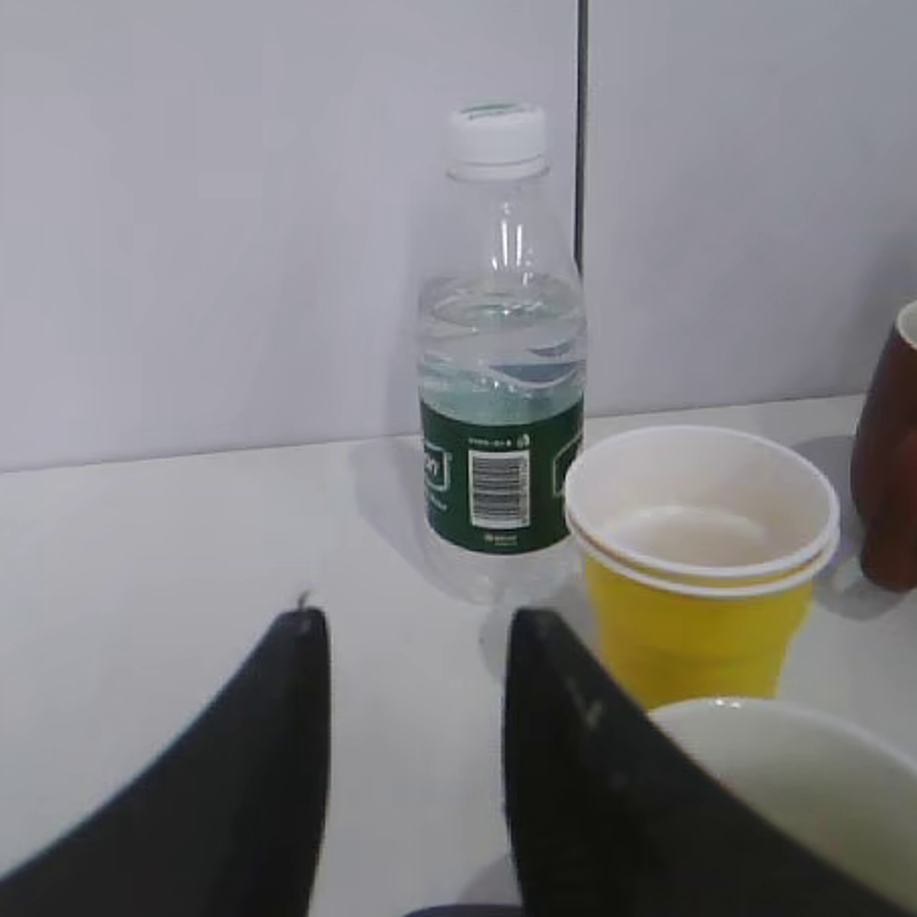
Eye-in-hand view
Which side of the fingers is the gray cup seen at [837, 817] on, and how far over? 0.09 metres right
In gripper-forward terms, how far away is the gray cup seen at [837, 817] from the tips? 0.06 metres
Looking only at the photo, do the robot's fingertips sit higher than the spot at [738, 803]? yes
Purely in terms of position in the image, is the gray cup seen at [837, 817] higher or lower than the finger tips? lower
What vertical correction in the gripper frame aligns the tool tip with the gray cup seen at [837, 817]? 0.07 metres down
